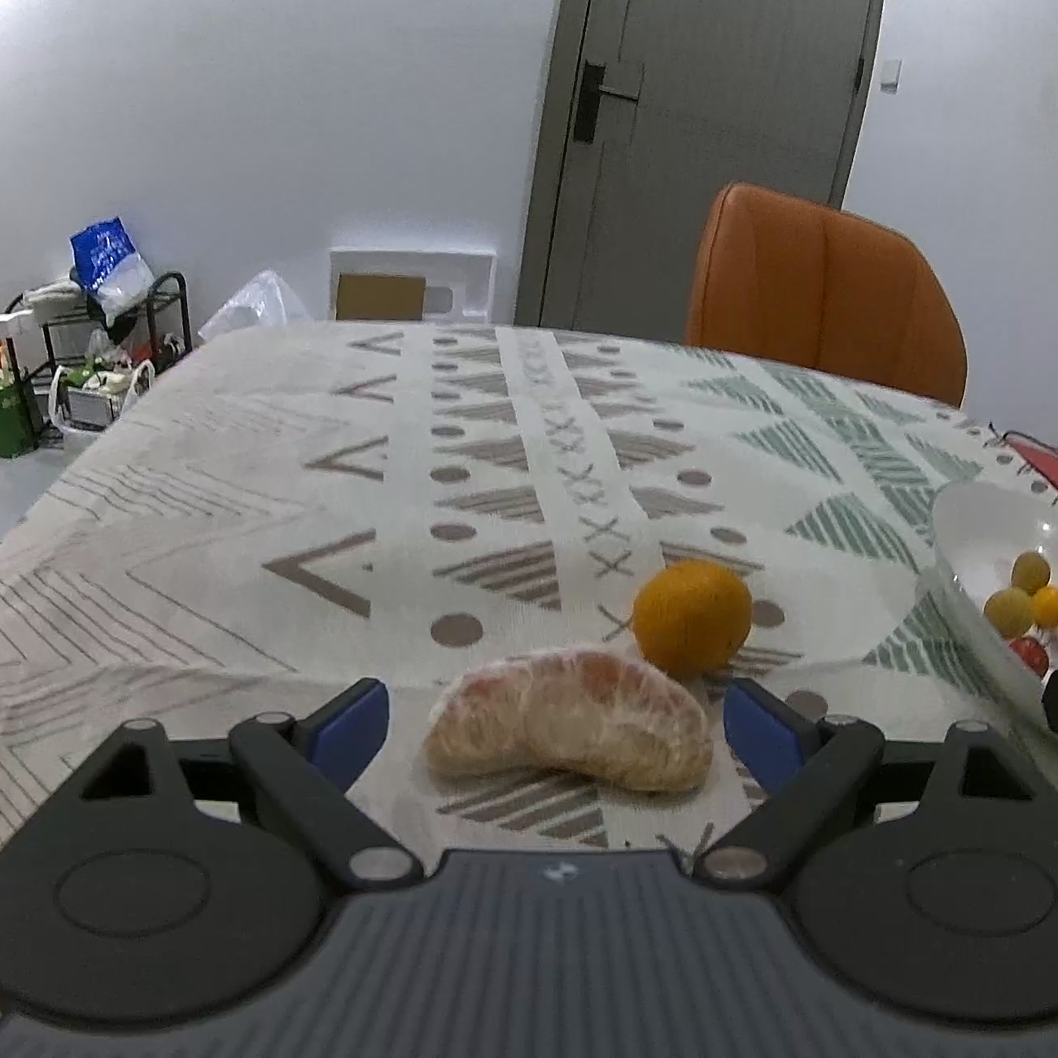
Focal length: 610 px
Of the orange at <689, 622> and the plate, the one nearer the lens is the orange.
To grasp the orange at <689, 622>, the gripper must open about 4.3 centimetres.
